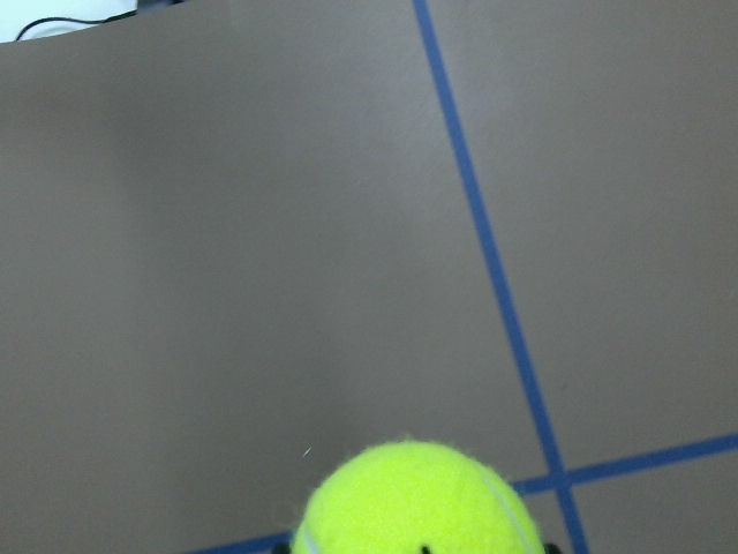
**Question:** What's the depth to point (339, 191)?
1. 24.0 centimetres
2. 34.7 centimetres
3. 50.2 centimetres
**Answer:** 2

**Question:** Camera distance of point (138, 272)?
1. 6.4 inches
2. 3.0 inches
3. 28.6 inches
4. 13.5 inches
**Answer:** 4

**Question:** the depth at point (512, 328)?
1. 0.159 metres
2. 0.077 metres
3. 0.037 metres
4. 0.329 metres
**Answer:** 4

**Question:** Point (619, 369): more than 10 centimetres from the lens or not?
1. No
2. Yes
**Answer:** 2

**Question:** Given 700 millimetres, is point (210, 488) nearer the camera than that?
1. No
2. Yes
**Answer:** 2

